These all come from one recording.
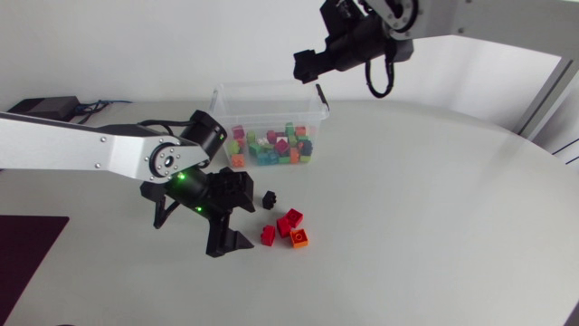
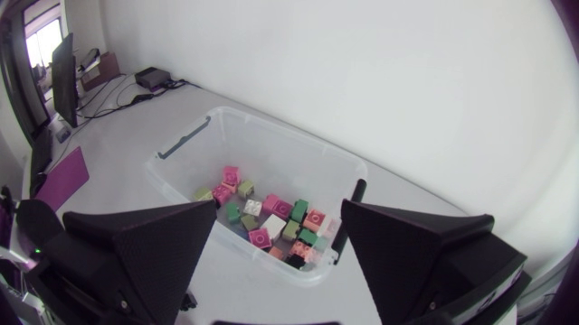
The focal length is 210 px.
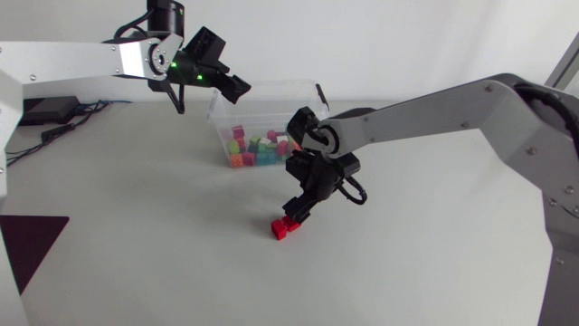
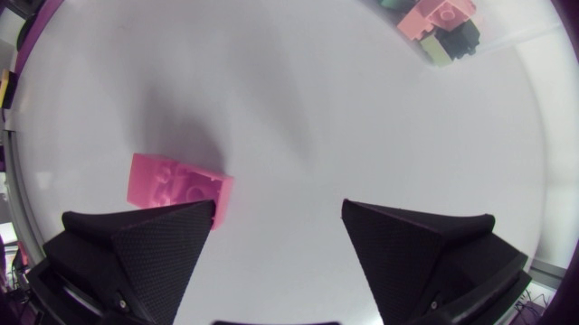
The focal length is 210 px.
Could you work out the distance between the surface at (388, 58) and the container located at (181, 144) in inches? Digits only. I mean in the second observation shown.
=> 17.5
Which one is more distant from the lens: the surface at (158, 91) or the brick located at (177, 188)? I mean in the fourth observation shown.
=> surface at (158, 91)
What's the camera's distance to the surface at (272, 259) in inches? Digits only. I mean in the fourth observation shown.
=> 5.1
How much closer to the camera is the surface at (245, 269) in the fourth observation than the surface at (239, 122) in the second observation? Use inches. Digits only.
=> 8.9
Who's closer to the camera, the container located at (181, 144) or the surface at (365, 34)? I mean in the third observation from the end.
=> container located at (181, 144)
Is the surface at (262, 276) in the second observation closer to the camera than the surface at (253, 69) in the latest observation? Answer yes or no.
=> No
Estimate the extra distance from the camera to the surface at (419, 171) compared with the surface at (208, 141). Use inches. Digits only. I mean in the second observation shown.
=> 3.8
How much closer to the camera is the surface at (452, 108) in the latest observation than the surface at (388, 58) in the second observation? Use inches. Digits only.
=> 9.0
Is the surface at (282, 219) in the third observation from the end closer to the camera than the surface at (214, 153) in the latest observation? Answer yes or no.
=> No
